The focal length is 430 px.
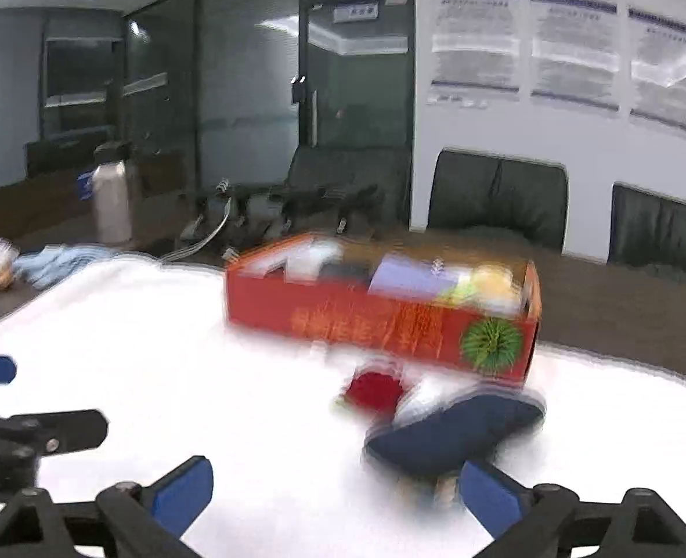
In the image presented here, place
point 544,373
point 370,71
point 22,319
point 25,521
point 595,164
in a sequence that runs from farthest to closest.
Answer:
point 370,71 → point 595,164 → point 22,319 → point 544,373 → point 25,521

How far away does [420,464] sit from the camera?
0.726 feet

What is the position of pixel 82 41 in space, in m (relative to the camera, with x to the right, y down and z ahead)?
(-2.512, -2.517, 3.246)

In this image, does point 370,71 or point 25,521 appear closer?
point 25,521

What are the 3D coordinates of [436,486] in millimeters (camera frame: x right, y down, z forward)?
(54, 116, 220)

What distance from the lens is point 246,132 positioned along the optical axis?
3455 millimetres

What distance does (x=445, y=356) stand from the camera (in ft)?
1.26

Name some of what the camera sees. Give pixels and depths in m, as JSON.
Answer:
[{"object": "red box", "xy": [385, 318], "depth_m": 0.396}]

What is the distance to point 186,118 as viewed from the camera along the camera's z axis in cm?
362.6

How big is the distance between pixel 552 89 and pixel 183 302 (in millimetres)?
2726

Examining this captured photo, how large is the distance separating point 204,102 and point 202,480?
13.184 ft

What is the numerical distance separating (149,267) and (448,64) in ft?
8.76

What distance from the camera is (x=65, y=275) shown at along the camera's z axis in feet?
2.33

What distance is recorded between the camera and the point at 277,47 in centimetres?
311.8

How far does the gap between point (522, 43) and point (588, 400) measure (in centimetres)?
280.3

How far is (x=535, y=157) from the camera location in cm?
255.7

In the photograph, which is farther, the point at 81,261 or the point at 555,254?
the point at 555,254

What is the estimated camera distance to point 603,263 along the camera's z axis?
2.794 ft
